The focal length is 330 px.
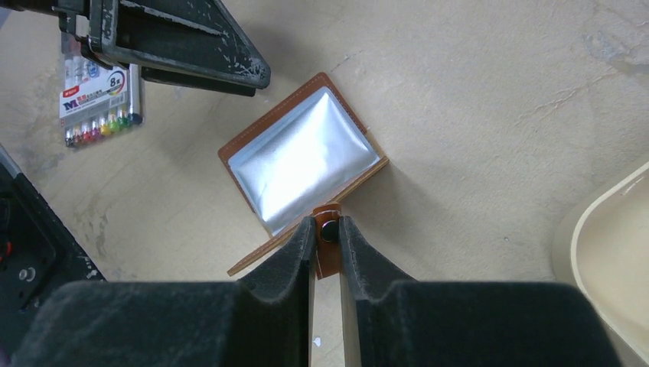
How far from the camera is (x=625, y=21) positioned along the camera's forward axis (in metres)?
0.198

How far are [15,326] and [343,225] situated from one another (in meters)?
0.371

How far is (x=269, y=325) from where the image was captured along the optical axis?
0.048 m

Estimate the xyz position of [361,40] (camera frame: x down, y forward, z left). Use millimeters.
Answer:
(-114, 255, -24)

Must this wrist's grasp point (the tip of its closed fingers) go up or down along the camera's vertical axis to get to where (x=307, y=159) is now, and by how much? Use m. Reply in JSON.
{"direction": "up", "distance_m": 0.036}

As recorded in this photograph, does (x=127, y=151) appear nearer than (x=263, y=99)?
No

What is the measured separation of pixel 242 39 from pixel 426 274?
0.581ft

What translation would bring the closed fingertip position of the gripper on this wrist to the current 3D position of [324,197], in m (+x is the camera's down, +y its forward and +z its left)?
(-0.009, 0.088, 0.003)

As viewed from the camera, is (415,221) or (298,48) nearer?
(415,221)

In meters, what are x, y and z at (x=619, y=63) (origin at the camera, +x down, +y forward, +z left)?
(-0.075, 0.195, -0.172)

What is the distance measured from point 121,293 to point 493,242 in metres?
0.207

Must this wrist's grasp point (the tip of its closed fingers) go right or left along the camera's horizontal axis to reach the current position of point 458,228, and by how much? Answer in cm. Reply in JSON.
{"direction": "right", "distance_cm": 8.2}

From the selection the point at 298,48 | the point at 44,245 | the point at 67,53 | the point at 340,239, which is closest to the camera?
the point at 340,239

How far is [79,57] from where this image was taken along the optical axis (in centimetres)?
34.9

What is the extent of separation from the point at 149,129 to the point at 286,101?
0.147 m

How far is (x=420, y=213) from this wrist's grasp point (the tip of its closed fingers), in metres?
0.091

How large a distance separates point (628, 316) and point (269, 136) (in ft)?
0.795

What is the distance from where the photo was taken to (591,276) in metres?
0.181

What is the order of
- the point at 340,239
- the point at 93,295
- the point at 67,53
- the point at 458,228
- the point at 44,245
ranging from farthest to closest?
the point at 67,53 > the point at 44,245 > the point at 458,228 > the point at 340,239 > the point at 93,295

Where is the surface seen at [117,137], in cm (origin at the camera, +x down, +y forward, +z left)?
(-5.1, 32.5, 21.1)

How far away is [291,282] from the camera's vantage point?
0.077m

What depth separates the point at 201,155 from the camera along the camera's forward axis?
28.6 cm

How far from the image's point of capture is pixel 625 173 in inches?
7.16

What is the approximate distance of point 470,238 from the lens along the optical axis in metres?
0.205

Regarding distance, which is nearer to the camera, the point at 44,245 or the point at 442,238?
the point at 442,238

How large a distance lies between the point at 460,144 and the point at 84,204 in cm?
34.7

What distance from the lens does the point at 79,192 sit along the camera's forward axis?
1.084 ft
